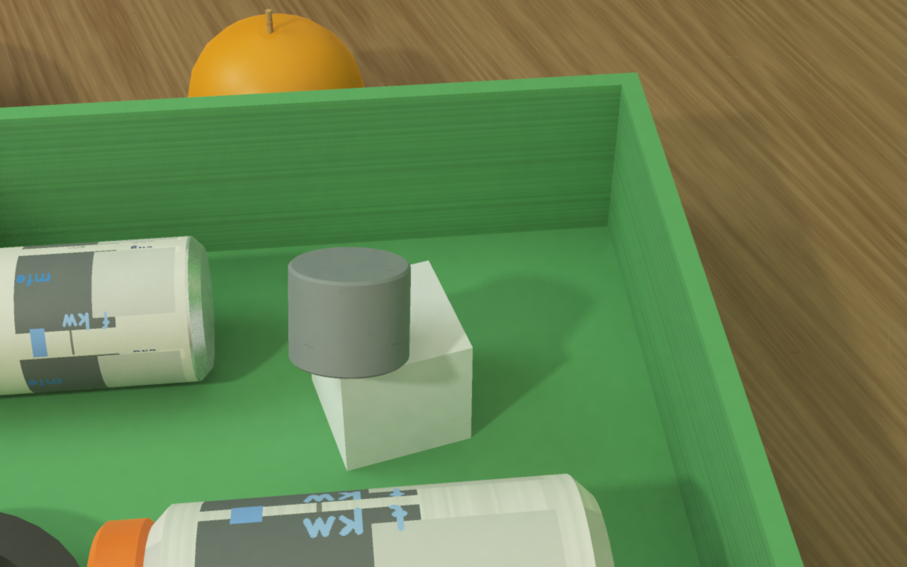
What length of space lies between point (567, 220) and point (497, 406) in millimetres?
104

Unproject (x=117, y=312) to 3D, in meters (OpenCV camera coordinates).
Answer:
(-0.116, 0.010, 0.498)

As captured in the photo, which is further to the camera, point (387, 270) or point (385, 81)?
point (385, 81)

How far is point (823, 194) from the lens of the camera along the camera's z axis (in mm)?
622

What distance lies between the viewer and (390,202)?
1.903ft

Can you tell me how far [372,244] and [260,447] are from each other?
11.5 centimetres

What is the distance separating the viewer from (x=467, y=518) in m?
0.386

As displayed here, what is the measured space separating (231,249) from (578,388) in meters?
0.157

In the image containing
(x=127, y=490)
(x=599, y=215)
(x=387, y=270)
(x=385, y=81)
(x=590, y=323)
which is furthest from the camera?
(x=385, y=81)

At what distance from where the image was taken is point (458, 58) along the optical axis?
69.6cm

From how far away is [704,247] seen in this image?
596 millimetres

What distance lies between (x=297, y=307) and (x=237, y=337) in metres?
0.107

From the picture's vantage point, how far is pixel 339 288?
0.442 meters

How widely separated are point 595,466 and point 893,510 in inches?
4.08

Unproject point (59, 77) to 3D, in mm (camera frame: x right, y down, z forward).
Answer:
(-187, -98, 683)

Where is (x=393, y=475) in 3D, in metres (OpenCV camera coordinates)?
(-0.021, 0.067, 0.503)

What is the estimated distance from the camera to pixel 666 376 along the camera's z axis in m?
0.508

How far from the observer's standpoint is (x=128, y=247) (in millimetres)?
512

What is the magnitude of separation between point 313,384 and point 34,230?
13.4cm

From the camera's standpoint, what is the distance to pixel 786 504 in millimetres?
498

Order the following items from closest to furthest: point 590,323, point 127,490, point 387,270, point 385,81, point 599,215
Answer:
point 387,270 → point 127,490 → point 590,323 → point 599,215 → point 385,81

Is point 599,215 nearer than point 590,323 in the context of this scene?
No

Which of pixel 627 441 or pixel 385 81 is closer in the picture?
pixel 627 441
